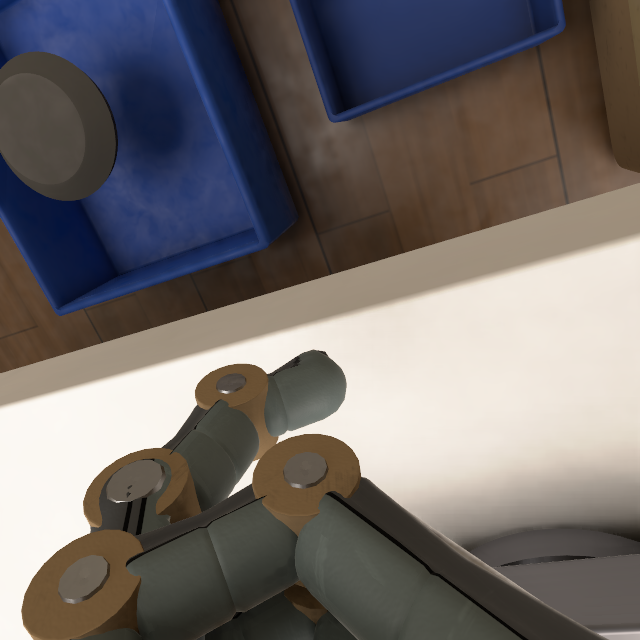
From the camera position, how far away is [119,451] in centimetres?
17.7

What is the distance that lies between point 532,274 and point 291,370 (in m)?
0.067

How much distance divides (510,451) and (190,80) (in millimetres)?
862

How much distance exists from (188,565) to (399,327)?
0.092 m

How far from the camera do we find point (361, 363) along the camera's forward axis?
143 millimetres

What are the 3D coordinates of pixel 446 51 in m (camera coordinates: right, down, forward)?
(0.193, -0.410, 0.743)

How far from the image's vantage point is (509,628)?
0.045 metres

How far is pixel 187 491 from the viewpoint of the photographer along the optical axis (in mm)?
78

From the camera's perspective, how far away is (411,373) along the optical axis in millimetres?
141

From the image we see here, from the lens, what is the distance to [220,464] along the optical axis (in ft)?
0.285

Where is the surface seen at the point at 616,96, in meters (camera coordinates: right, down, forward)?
(0.410, -0.309, 0.673)

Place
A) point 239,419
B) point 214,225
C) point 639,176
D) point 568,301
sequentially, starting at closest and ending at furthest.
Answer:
point 239,419
point 568,301
point 639,176
point 214,225

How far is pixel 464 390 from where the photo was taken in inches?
5.52

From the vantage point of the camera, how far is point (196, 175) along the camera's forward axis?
891 millimetres

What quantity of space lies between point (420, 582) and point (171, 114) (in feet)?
3.069

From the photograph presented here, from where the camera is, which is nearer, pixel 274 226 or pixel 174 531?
pixel 174 531

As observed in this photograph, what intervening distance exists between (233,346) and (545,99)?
2.592 ft

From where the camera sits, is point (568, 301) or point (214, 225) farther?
point (214, 225)

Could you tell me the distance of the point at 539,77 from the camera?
74.2 centimetres

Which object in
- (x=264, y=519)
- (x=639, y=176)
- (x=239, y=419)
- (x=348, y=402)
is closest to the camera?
(x=264, y=519)

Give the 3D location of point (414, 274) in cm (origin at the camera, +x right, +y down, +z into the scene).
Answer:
(2.9, -1.4, 14.9)

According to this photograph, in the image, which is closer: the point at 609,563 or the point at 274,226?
the point at 609,563

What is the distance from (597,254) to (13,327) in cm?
128.1
